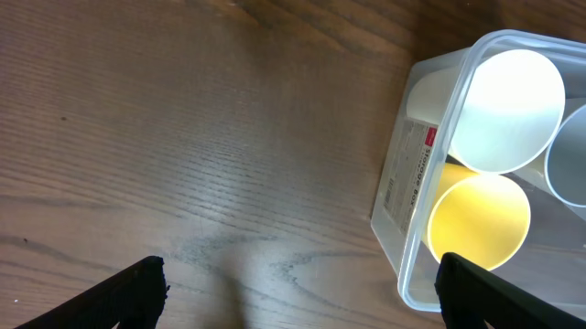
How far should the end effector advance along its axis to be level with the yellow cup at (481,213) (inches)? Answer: 5.0 in in the pointing direction.
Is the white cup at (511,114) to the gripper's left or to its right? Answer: Right, I think.
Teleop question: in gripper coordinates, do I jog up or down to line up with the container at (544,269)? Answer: In the tool frame, pointing straight at the container at (544,269) requires the gripper to move down.
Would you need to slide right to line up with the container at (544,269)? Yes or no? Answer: yes
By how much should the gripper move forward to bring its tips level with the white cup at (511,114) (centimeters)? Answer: Around 11.8 cm forward.
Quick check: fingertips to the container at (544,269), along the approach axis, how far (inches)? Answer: Estimated 7.0 in.
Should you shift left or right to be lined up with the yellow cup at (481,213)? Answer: Right, judging by the image.
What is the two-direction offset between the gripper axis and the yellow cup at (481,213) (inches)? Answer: Move the gripper 5.9 in right and 2.7 in down.
